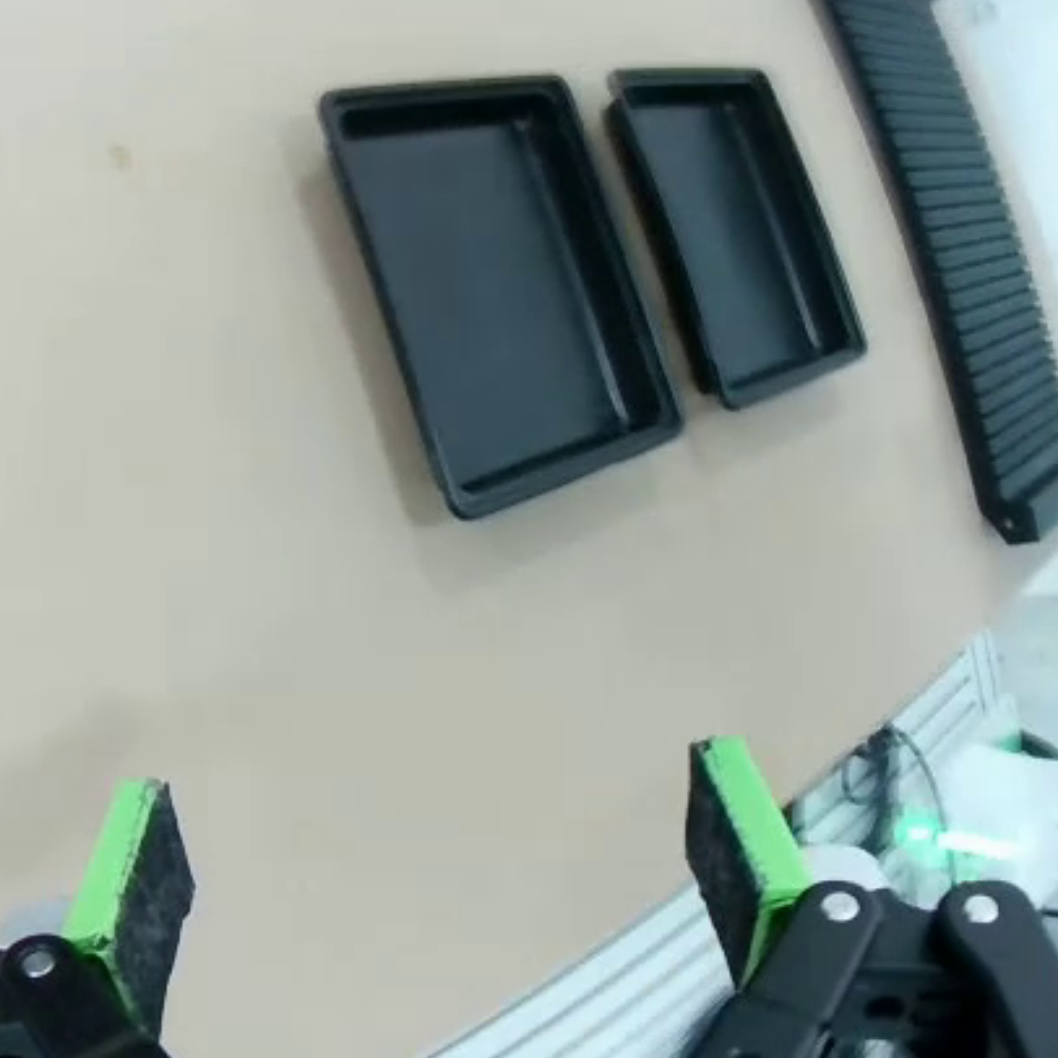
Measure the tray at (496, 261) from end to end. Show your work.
Real size: about 19.0 cm
Endpoints: (440, 84), (569, 481)
Size in the image = sqrt((569 - 440)^2 + (481 - 84)^2) = 417 px
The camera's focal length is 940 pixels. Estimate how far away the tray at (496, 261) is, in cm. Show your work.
Distance from the camera = focal length * real size / size in the image = 940 * 19.0 / 417 = 42.8 cm
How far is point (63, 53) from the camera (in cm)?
34.2
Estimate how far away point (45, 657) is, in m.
0.316
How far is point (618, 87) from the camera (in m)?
0.452
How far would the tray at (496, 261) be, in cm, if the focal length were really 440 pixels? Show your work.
Distance from the camera = focal length * real size / size in the image = 440 * 19.0 / 417 = 20.0 cm
